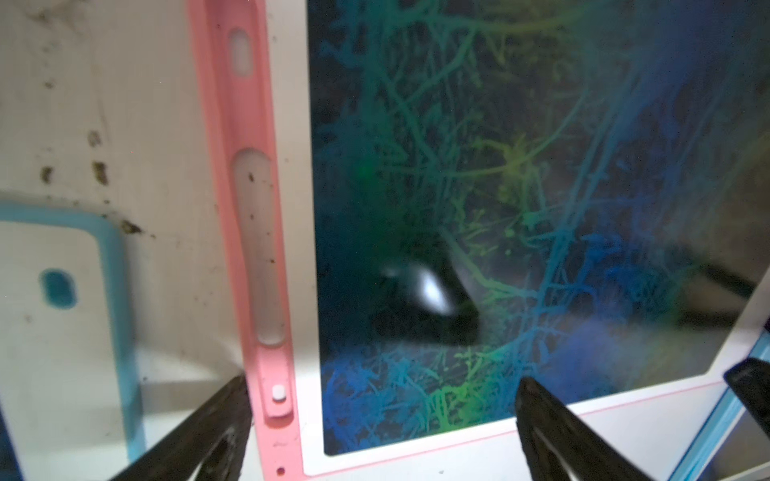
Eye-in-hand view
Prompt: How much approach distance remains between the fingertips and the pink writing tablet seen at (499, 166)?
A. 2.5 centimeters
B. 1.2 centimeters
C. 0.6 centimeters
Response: A

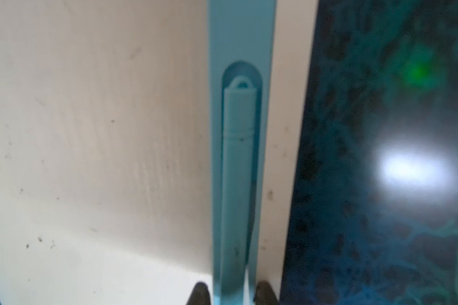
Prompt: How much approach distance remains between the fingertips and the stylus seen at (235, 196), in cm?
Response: 0.5 centimeters

